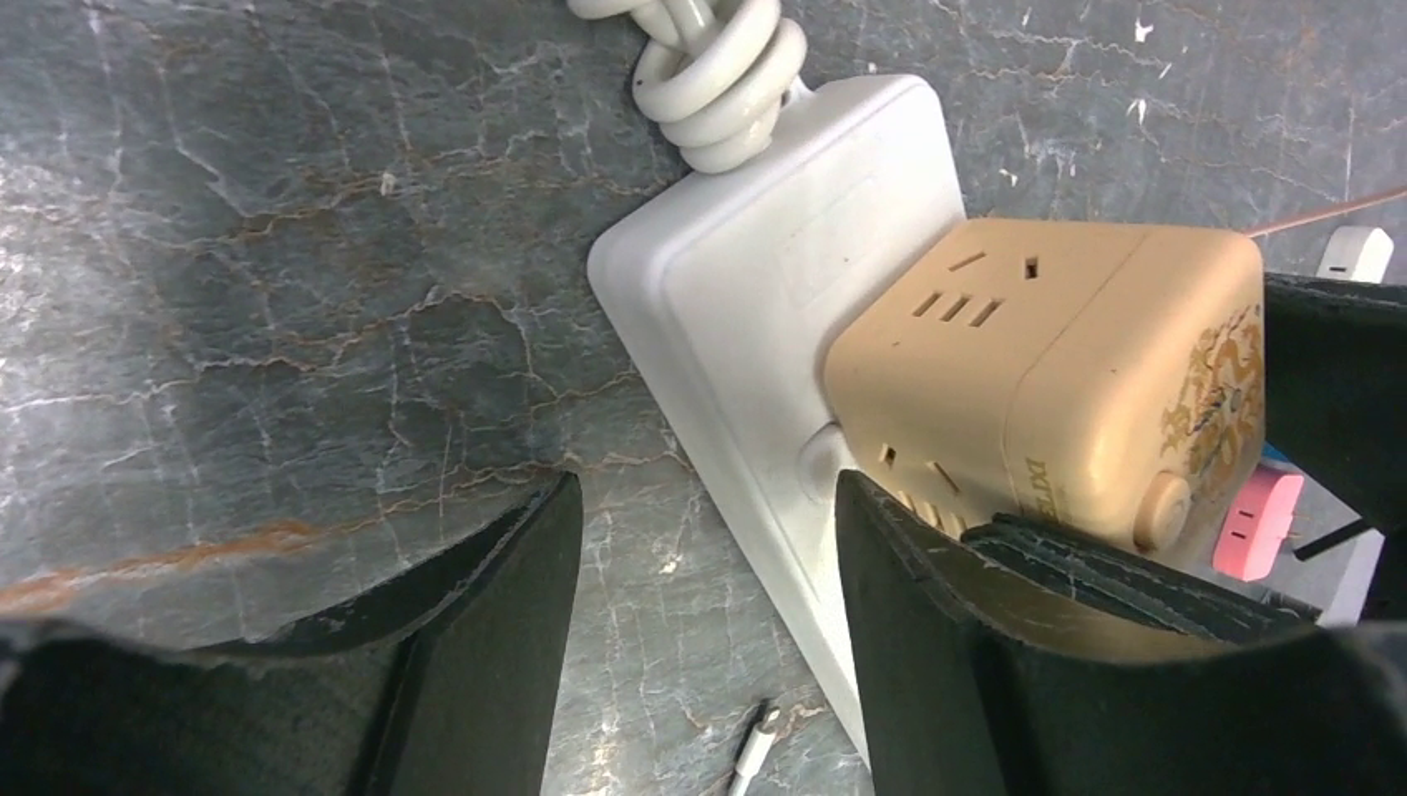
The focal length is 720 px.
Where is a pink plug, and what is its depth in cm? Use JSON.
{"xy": [1263, 509], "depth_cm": 39.0}
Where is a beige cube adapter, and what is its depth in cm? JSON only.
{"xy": [1047, 368], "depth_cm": 11.0}
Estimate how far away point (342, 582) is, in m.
0.133
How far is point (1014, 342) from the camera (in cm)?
11.8
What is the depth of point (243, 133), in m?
0.107
